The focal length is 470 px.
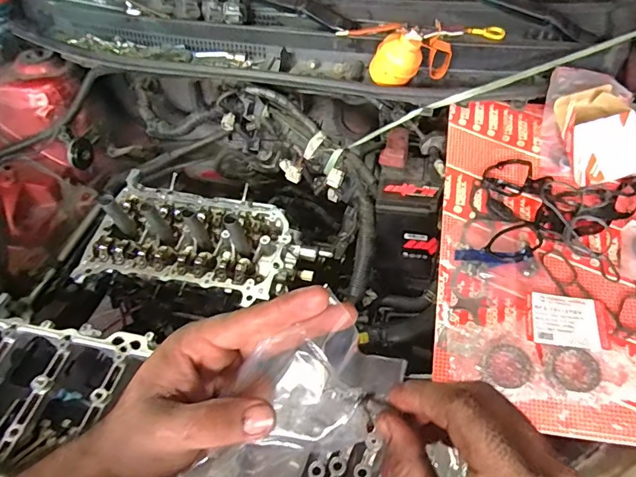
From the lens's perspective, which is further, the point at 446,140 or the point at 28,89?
the point at 28,89

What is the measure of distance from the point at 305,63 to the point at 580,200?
1.768 ft

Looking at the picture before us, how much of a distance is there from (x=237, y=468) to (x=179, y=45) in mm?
754

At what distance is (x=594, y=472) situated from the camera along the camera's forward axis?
52.2cm

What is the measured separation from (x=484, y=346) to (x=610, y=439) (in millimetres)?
170

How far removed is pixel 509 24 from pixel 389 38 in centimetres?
25.9

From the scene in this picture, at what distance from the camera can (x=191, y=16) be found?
921 millimetres

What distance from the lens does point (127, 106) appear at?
1.28 m

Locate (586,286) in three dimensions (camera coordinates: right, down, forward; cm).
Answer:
(36.5, 6.5, 61.7)

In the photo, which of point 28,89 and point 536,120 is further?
point 28,89

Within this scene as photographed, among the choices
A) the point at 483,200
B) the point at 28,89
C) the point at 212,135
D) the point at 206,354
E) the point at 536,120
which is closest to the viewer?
the point at 206,354

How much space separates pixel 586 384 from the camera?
54.1 centimetres

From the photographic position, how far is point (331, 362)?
0.871 ft

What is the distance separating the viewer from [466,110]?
31.22 inches

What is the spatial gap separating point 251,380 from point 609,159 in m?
0.63

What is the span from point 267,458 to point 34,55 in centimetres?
106.5

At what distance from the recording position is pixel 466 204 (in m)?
0.71

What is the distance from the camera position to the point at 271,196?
1.45 meters

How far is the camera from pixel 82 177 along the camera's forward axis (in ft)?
4.09

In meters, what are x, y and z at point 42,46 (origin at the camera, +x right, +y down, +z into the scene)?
(-0.609, -0.425, 1.089)

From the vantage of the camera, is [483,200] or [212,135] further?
[212,135]

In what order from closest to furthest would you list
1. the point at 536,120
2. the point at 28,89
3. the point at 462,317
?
the point at 462,317 → the point at 536,120 → the point at 28,89

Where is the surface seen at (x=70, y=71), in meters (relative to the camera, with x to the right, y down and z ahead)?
(-0.549, -0.373, 1.091)
